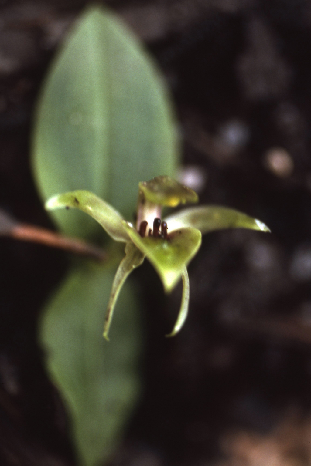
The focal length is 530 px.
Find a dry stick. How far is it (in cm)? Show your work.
Position in the image: (55, 241)
Edge pixels: (10, 228), (106, 254)
Apparent span = √((106 - 10)² + (254 - 228)²) = 99 px
Actual span ≈ 1.5 cm
Distance from the camera = focal length · actual span / apparent span = 530 · 1.5 / 99 = 8.0 cm
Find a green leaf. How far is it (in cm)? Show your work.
Position in the image: (101, 120)
Edge pixels: (92, 234), (110, 12)
Apparent span = √((110 - 92)² + (234 - 12)²) = 223 px
Actual span ≈ 3.6 cm
Distance from the camera = focal length · actual span / apparent span = 530 · 3.6 / 223 = 8.6 cm
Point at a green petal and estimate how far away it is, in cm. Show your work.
Position in the image: (212, 219)
Edge pixels: (165, 218), (265, 225)
Apparent span = √((265 - 165)² + (225 - 218)²) = 100 px
Actual span ≈ 1.4 cm
Distance from the camera = focal length · actual span / apparent span = 530 · 1.4 / 100 = 7.4 cm
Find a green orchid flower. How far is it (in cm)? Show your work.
Position in the image: (157, 234)
Edge pixels: (45, 206), (269, 230)
Apparent span = √((269 - 45)² + (230 - 206)²) = 225 px
Actual span ≈ 2.8 cm
Distance from the camera = focal length · actual span / apparent span = 530 · 2.8 / 225 = 6.6 cm
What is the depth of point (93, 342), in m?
0.087
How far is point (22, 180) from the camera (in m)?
0.092
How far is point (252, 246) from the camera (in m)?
0.104
